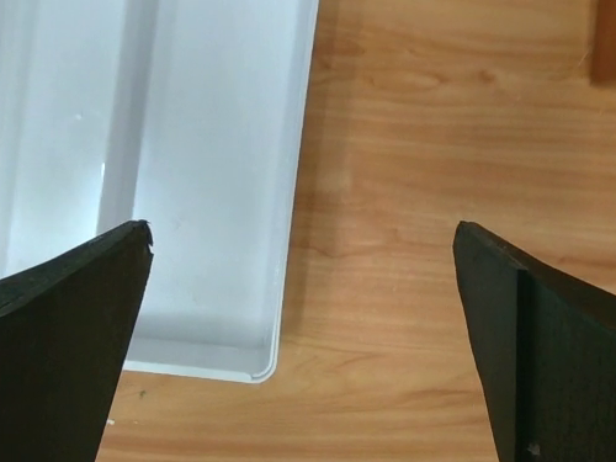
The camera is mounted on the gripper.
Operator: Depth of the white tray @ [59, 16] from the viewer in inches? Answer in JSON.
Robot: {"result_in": 12.4}
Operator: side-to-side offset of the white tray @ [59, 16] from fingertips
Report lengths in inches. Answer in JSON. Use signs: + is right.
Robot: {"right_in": -6.0}
